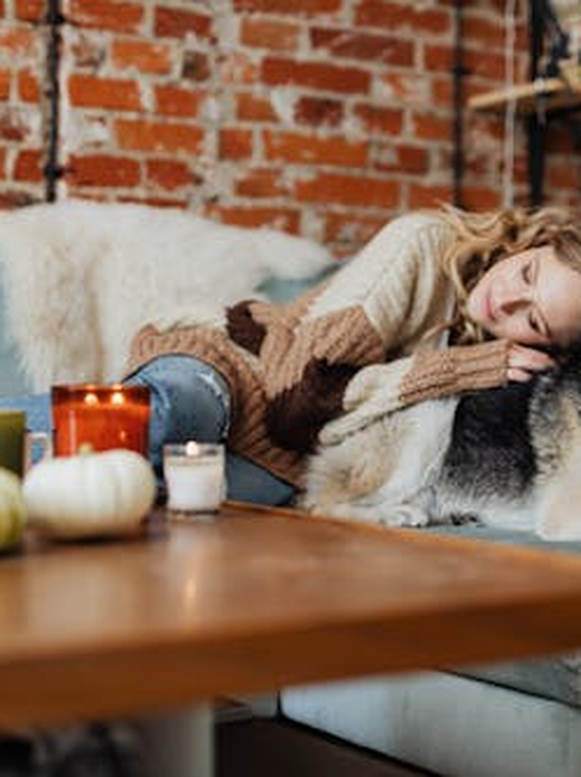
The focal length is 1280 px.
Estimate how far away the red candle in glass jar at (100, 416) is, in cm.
144.7
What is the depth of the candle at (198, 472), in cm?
140.4
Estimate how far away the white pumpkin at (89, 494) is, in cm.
117.4
